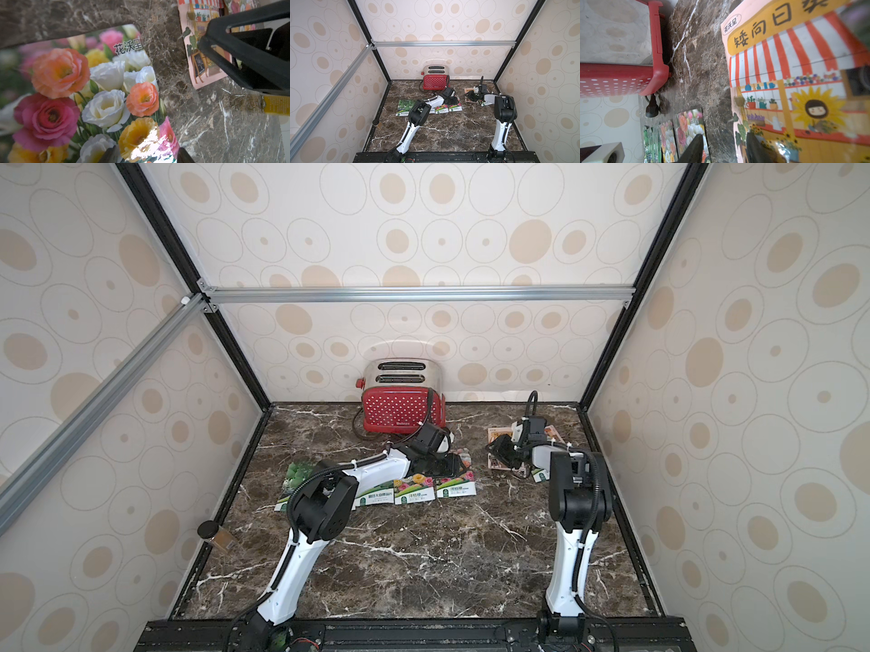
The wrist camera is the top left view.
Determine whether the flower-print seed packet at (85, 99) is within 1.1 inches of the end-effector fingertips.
No
